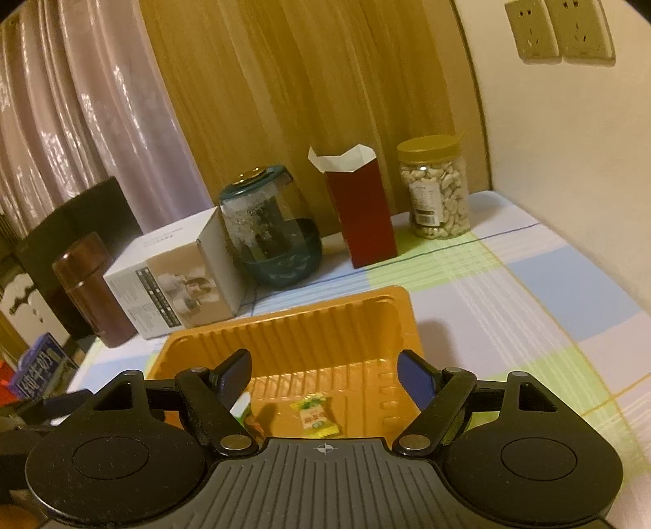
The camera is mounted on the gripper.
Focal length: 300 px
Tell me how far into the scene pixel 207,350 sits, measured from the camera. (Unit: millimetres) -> 318 mm.
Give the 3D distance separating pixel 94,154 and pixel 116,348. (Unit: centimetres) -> 123.1 cm.
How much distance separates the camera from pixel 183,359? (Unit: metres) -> 0.318 m.
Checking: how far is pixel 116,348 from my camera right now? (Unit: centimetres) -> 45.5 cm.
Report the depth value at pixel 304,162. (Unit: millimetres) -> 471 mm.
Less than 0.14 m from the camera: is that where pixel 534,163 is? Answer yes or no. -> No.
